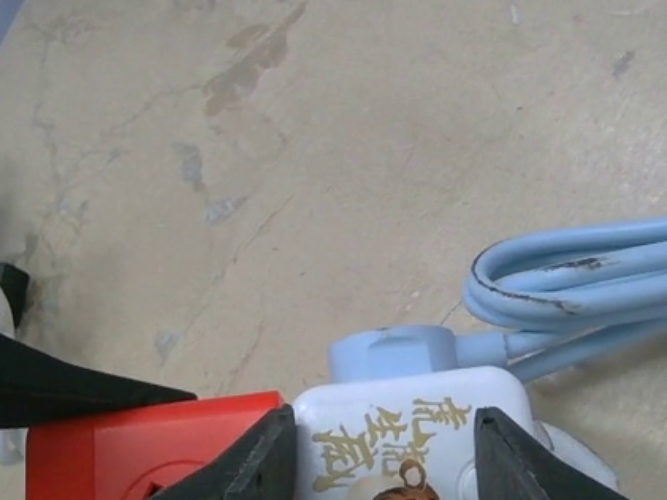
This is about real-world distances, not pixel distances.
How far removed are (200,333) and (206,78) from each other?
14.2cm

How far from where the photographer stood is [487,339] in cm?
20.6

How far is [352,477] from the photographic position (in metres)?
0.142

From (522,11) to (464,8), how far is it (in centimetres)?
2.7

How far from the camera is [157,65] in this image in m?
0.413

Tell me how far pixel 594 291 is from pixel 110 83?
35.0 centimetres

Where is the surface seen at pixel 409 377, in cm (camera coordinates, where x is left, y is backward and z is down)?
(-1.7, -15.3, 2.9)

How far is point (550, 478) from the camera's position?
9.5 centimetres

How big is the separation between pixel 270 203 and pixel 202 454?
0.579ft

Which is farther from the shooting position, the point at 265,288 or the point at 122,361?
the point at 122,361

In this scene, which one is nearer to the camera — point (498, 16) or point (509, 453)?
point (509, 453)

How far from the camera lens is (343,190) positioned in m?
0.294

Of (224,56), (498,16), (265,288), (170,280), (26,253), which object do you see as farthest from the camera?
(26,253)

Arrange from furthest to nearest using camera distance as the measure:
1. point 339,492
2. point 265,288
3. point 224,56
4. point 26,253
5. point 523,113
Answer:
point 26,253, point 224,56, point 265,288, point 523,113, point 339,492

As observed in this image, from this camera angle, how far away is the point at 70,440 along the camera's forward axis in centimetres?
15.9

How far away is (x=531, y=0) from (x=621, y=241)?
120mm

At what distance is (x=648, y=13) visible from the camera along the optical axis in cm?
23.4

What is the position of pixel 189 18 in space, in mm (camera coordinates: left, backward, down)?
(80, -408, -130)

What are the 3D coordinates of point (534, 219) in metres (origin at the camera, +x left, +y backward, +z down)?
(-0.070, -0.236, -0.011)

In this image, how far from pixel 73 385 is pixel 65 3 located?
430mm

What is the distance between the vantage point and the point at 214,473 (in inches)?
4.03

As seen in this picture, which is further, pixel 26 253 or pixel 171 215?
pixel 26 253

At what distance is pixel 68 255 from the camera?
0.408m
